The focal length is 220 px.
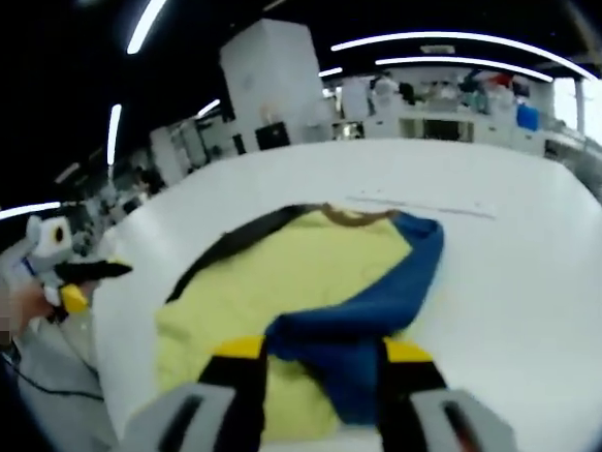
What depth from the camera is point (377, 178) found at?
493mm

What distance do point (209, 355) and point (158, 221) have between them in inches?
27.88

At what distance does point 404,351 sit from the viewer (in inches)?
3.14

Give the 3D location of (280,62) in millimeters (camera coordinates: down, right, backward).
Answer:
(-2154, -322, -2263)

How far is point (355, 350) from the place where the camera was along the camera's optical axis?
0.142 metres

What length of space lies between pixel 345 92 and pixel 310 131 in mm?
836

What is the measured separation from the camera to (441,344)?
142mm

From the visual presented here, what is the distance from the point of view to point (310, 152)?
36.59 inches

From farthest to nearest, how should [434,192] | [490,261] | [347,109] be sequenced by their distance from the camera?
1. [347,109]
2. [434,192]
3. [490,261]

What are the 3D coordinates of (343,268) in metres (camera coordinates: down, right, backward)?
(0.052, 0.052, -0.259)

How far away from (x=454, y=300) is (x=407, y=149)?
2.146 ft

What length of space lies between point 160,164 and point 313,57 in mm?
4710

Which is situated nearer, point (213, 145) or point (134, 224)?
point (134, 224)

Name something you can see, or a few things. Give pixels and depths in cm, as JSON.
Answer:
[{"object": "thin strip", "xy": [464, 212], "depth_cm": 29.2}]

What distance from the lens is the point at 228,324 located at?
8.81 inches

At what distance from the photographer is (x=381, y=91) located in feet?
11.217

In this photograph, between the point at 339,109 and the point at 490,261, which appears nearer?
the point at 490,261

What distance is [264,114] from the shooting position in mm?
2618
